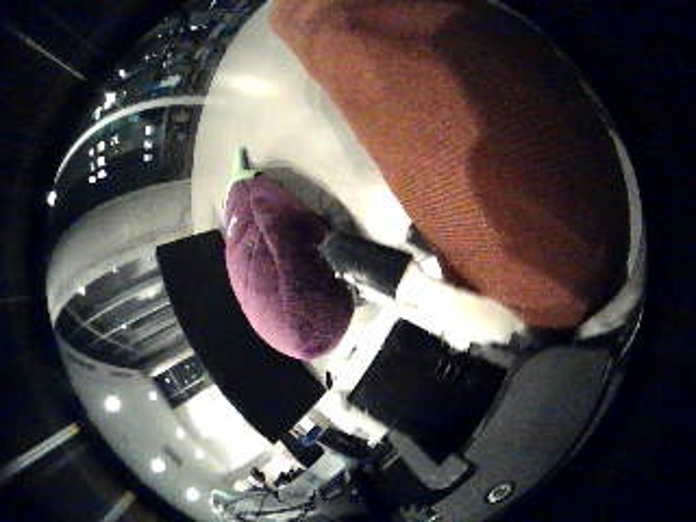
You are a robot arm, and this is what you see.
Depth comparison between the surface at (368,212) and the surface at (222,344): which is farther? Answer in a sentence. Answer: Measured from the camera, the farther of the surface at (368,212) and the surface at (222,344) is the surface at (222,344).
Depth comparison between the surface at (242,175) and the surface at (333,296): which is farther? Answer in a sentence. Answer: Measured from the camera, the farther of the surface at (242,175) and the surface at (333,296) is the surface at (242,175).
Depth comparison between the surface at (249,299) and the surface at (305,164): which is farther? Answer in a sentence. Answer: Measured from the camera, the farther of the surface at (249,299) and the surface at (305,164) is the surface at (305,164).
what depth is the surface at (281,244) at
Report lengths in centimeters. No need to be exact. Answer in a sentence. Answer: From the lens, the surface at (281,244) is about 8 cm away.
